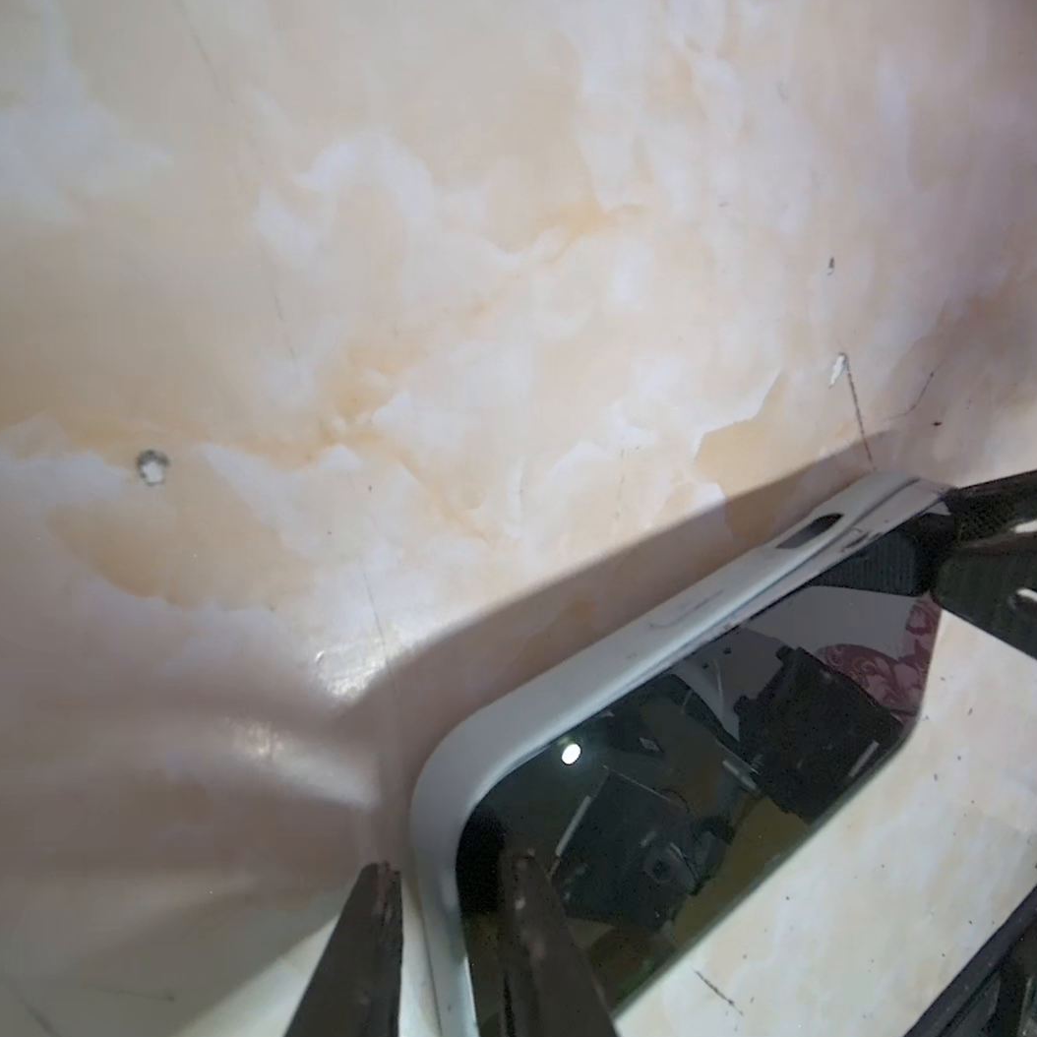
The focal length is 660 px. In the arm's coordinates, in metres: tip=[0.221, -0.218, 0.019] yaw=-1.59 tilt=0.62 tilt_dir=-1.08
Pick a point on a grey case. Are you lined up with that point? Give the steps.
Grey case: pixel (442, 815)
Spot straight below the gripper: (438, 907)
Error right in the image ≈ 0.001 m
Error up in the image ≈ 0.012 m
Image right, in the arm's axes = (cos(yaw), sin(yaw)) = (cos(-1.59), sin(-1.59)) = (-0.019, -1.000)
Image up, in the arm's axes = (-sin(yaw), cos(yaw)) = (1.000, -0.019)
Move = error right · image right + error up · image up = 0.001 · (-0.019, -1.000) + 0.012 · (1.000, -0.019) = (0.012, -0.001) m
New position = tip + move = (0.221, -0.218) + (0.012, -0.001) = (0.233, -0.219) m
Length of the move = √(0.012² + (-0.001)²) = 0.012 m
Lined up (within 0.02 m)? 0.012 < 0.02, so yes
